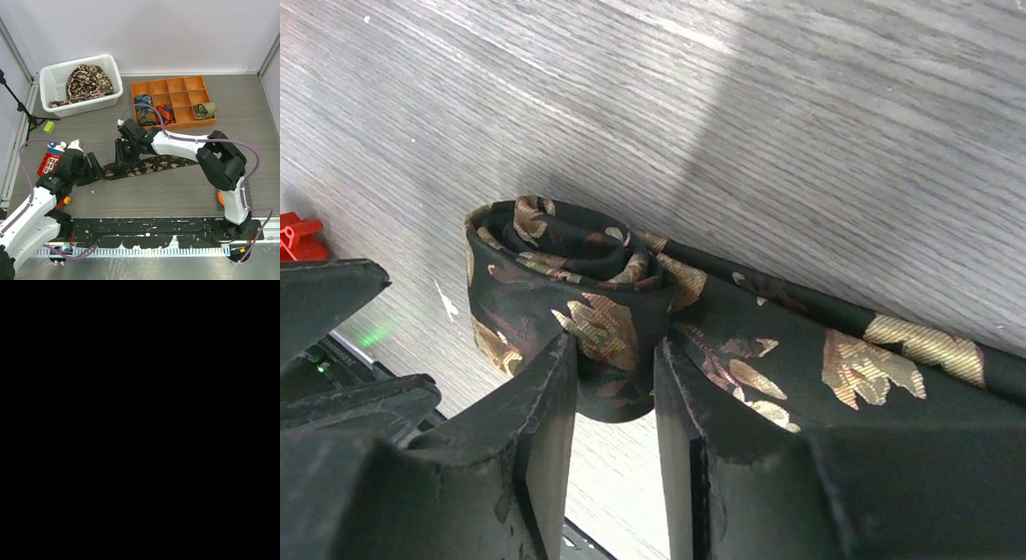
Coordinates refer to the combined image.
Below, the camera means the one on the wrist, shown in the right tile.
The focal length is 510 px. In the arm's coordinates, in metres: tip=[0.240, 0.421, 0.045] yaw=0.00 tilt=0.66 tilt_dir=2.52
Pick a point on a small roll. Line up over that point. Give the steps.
Small roll: at (562, 281)
Going straight down, the gripper lands at: (614, 347)
Error right in the image ≈ -0.012 m
Error up in the image ≈ 0.022 m
Image right, in the arm's axes = (cos(yaw), sin(yaw)) = (cos(0.00), sin(0.00)) = (1.000, 0.000)
Image up, in the arm's axes = (-sin(yaw), cos(yaw)) = (0.000, 1.000)
Move = error right × image right + error up × image up = -0.012 × (1.000, 0.000) + 0.022 × (0.000, 1.000) = (-0.012, 0.022) m
Target = tip + move = (0.240, 0.421) + (-0.012, 0.022) = (0.228, 0.443) m
Distance to move = √((-0.012)² + 0.022²) = 0.025 m
Lined up to begin with (within 0.02 m)? 0.025 ≥ 0.02, so no
